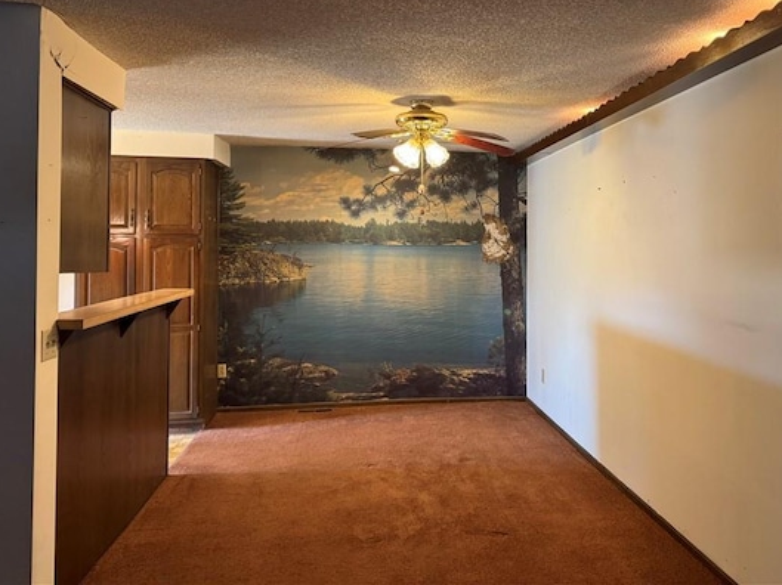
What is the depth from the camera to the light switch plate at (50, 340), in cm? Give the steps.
Edges: (52, 323), (52, 359)
Actual span across the view ~ 13.1 cm
Span in pixels = 359 - 323 = 36 px
Focal length ~ 570 px
Distance from the camera = focal length * actual span / span in pixels = 570 * 13.1 / 36 = 207.4 cm
